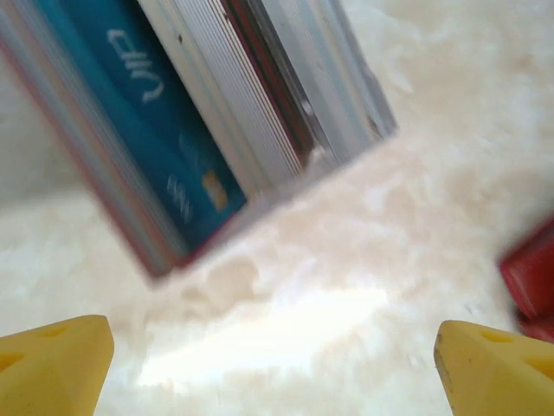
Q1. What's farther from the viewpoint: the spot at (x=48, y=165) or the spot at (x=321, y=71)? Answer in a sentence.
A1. The spot at (x=48, y=165) lies farther out.

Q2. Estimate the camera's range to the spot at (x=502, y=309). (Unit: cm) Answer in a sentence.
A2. I'd estimate 22.3 cm.

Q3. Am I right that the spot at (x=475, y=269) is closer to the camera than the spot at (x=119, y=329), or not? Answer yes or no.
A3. no

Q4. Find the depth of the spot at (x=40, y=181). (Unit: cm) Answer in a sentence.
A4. It's 14.7 cm away.

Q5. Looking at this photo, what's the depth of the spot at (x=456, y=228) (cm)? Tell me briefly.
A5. 20.5 cm, roughly.

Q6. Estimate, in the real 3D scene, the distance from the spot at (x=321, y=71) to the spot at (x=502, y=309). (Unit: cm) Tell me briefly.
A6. Straight line: 20.7 cm.

